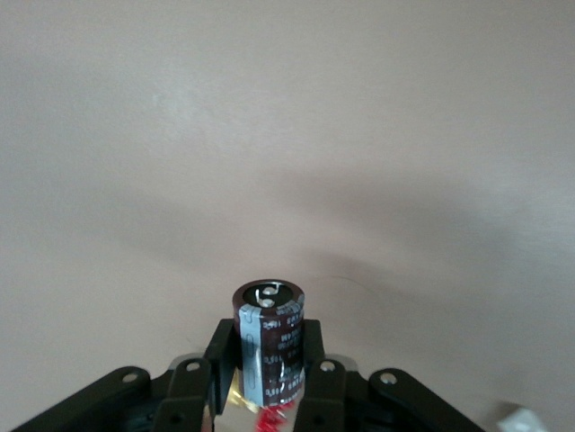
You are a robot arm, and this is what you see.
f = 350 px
Can you estimate how wide the dark electrolytic capacitor actually is? Measure in m. Number only. Answer: 0.025
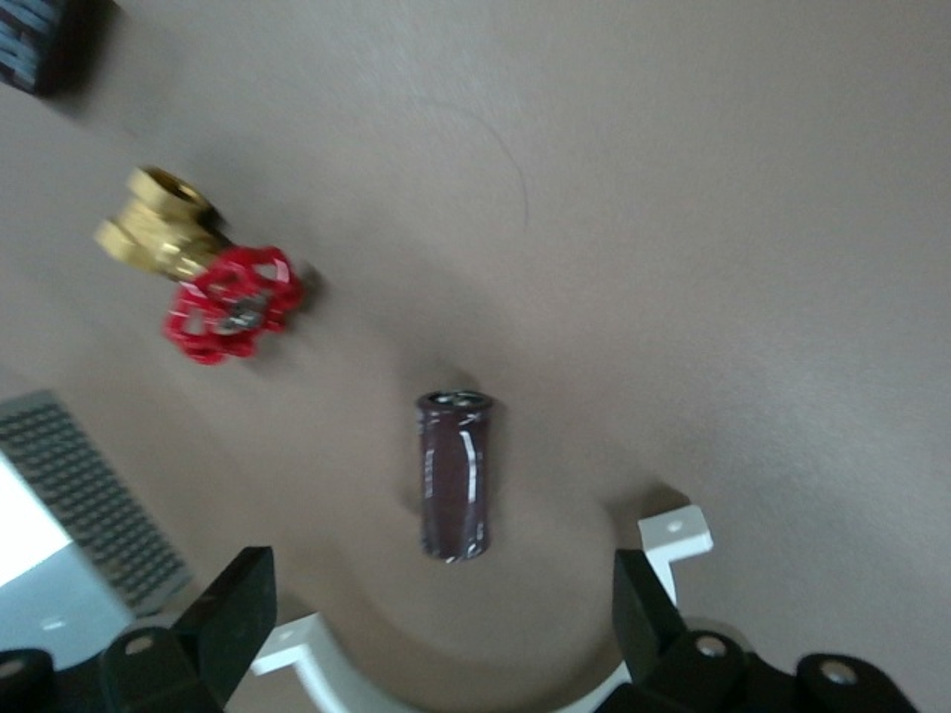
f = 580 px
Can you estimate how wide the capacitor actually is? Measure in m. Number only. Answer: 0.025
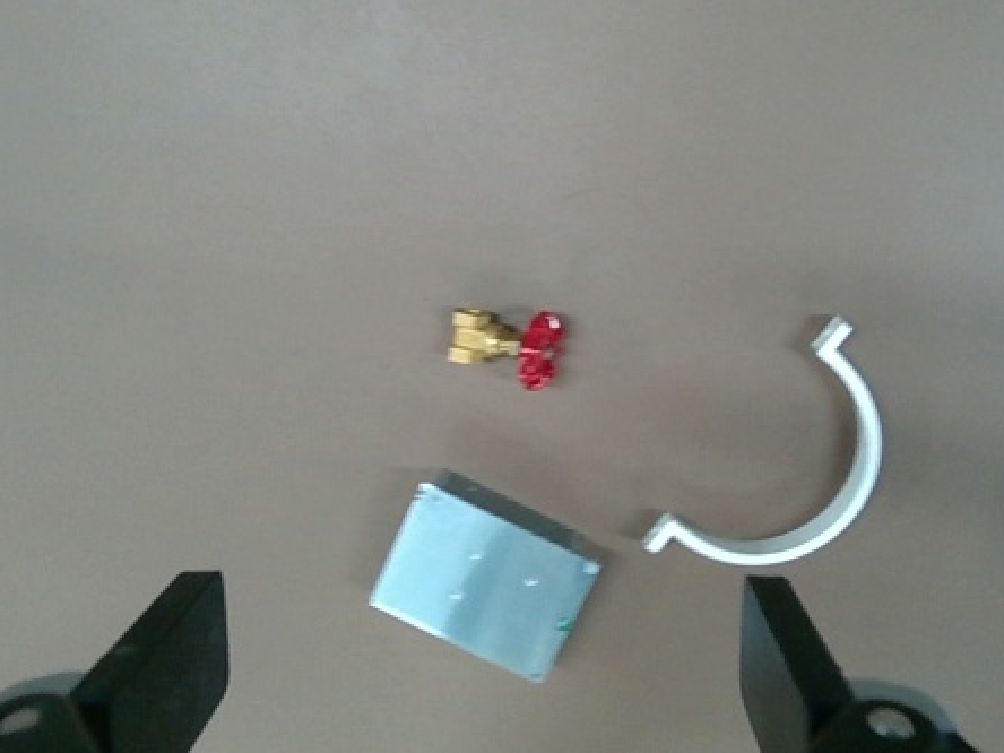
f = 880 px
Can you estimate how wide the metal box actually is? Measure in m. Number only. Answer: 0.133
